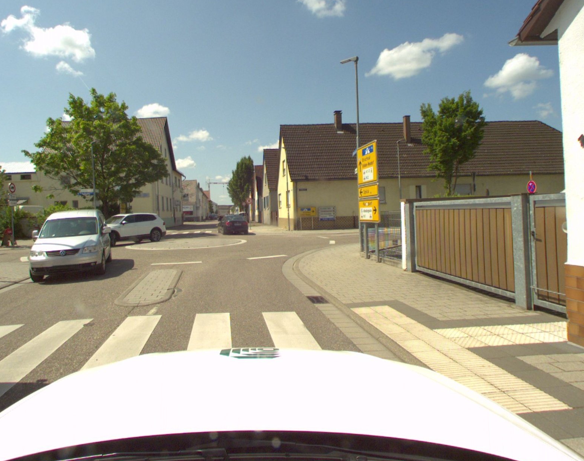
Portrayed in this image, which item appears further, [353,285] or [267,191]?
[267,191]

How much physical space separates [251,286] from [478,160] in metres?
29.5

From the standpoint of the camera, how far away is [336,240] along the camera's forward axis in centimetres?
1817

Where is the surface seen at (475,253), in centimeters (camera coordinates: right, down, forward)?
(310, 37, 679)

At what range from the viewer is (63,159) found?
23045 mm

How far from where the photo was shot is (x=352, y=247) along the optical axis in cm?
1406

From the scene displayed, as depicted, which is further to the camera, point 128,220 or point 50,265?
point 128,220

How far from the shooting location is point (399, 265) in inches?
373

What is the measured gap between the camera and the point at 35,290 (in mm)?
7405

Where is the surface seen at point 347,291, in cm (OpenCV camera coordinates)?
(96, 109, 695)

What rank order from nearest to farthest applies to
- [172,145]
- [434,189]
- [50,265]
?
1. [50,265]
2. [434,189]
3. [172,145]

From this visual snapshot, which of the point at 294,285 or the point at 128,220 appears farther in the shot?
the point at 128,220

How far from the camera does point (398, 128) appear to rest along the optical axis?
108ft

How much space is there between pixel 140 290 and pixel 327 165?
23.8 meters

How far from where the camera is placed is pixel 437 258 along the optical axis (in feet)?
26.1

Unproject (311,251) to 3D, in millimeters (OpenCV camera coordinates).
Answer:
(609, 739, 13303)

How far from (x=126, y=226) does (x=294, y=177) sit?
1362cm

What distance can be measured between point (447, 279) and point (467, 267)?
0.87 m

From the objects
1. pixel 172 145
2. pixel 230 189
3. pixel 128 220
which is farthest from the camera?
pixel 230 189

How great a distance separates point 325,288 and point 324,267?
2425mm

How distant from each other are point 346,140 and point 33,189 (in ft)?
78.4

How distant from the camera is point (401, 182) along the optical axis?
29.2 meters

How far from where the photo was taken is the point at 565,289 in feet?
14.3
